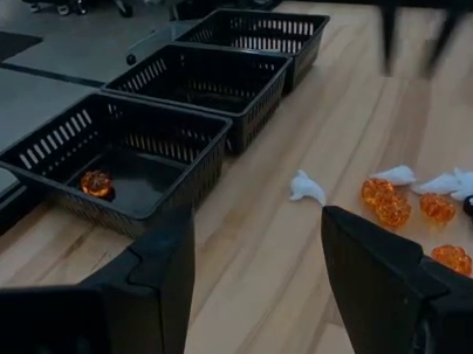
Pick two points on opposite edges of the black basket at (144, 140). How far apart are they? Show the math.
Physical size: about 15.9 cm
Opposite edges: (14, 144), (214, 184)
Apparent size = sqrt((214 - 14)^2 + (184 - 144)^2) = 204 px
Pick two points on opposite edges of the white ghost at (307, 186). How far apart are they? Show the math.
Physical size: about 2.5 cm
Opposite edges: (290, 184), (322, 189)
Apparent size = sqrt((322 - 290)^2 + (189 - 184)^2) = 32 px
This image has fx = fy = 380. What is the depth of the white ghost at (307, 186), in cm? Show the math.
Distance from the camera = focal length * physical size / apparent size = 380 * 2.5 / 32 = 29.7 cm
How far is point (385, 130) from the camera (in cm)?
34.1
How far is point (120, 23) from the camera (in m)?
3.219
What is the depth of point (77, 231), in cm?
28.6
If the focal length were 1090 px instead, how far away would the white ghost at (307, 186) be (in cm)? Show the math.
Distance from the camera = focal length * physical size / apparent size = 1090 * 2.5 / 32 = 85.2 cm
